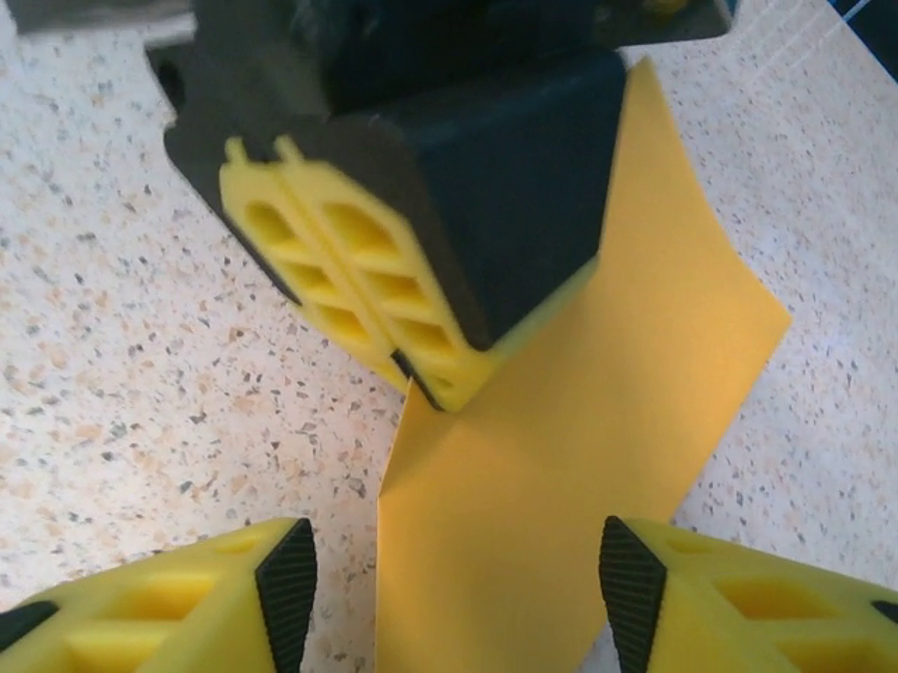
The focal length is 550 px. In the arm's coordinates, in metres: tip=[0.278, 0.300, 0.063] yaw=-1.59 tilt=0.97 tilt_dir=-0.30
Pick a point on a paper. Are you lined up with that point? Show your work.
Paper: at (481, 536)
Going straight down, the gripper lands at: (391, 563)
Error right in the picture ≈ 0.024 m
Error up in the picture ≈ 0.006 m
Picture right, in the arm's axes = (cos(yaw), sin(yaw)) = (cos(-1.59), sin(-1.59)) = (-0.019, -1.000)
Picture up, in the arm's axes = (-sin(yaw), cos(yaw)) = (1.000, -0.019)
Move = error right × picture right + error up × picture up = 0.024 × (-0.019, -1.000) + 0.006 × (1.000, -0.019) = (0.006, -0.024) m
Goal = tip + move = (0.278, 0.300) + (0.006, -0.024) = (0.284, 0.276) m
Distance to move = √(0.006² + (-0.024)²) = 0.025 m
Lined up (within 0.02 m)? 0.025 ≥ 0.02, so no
